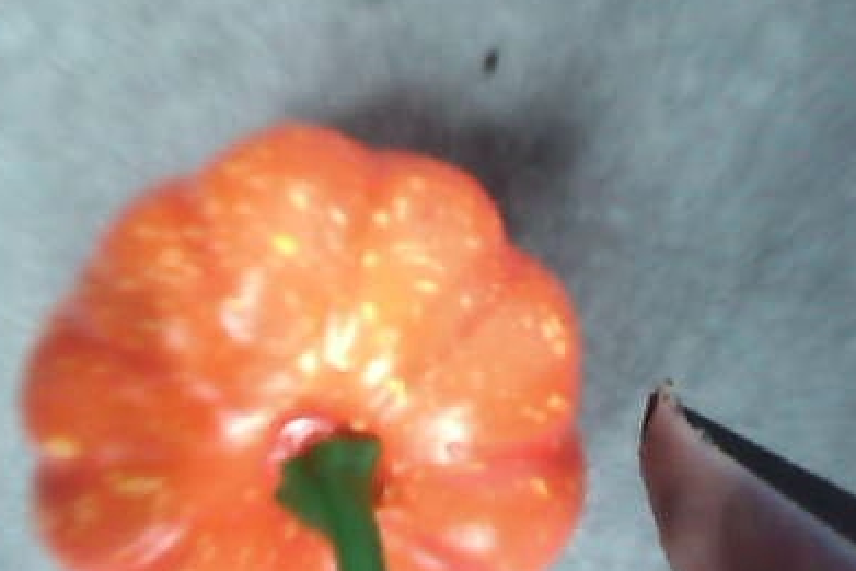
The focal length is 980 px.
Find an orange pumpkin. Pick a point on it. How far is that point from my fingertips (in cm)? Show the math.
Where the fingertips would meet: pixel (301, 418), depth ≈ 13.4 cm
Orange pumpkin: pixel (316, 287), depth ≈ 12.8 cm
Forward = object depth - fingertip depth = 12.8 - 13.4 = -0.6 cm
Right of the fingertips ≈ 0.2 cm
Down from the fingertips ≈ -1.8 cm
Total distance = sqrt(forward^2 + right^2 + down^2) = sqrt((-0.6)^2 + 0.2^2 + (-1.8)^2) = 1.9 cm
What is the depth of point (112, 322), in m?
0.135
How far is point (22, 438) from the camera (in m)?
0.186
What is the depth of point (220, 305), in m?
0.129
